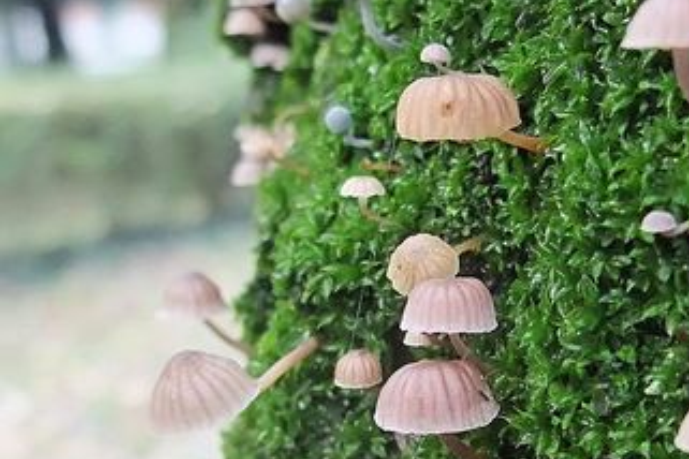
Query: Actual length of the mushroom located at (213, 387), please. Measure in millimetres.
Result: 14 mm.
